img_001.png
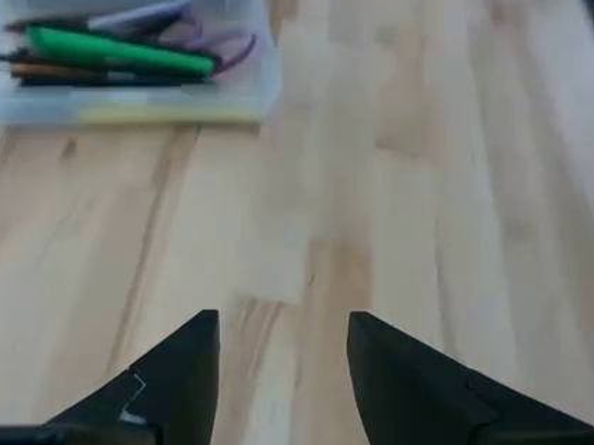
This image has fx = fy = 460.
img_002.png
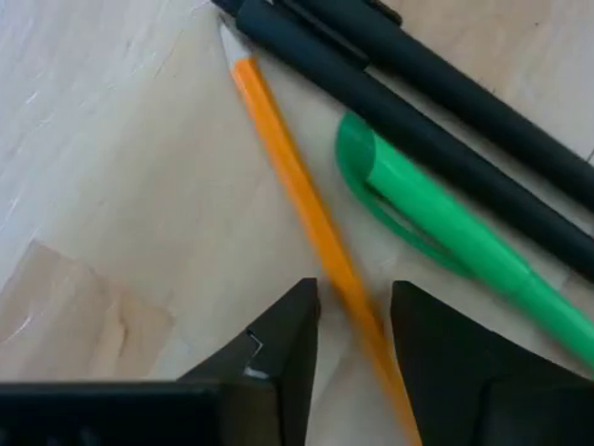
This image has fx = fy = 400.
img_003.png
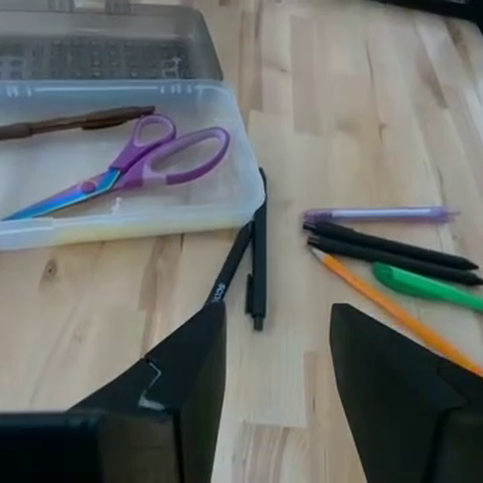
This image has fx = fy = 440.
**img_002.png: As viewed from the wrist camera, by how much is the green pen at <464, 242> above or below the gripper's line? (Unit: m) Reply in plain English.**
0.019 m up relative to the gripper axis.

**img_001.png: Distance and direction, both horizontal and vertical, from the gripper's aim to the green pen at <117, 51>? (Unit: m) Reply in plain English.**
0.100 m to the left and 0.077 m up, roughly.

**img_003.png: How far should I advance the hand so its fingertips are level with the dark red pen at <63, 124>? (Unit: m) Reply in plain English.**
0.255 m from the fingertips.

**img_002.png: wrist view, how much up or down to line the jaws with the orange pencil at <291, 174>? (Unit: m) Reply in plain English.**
Nudge it 0.034 m up.

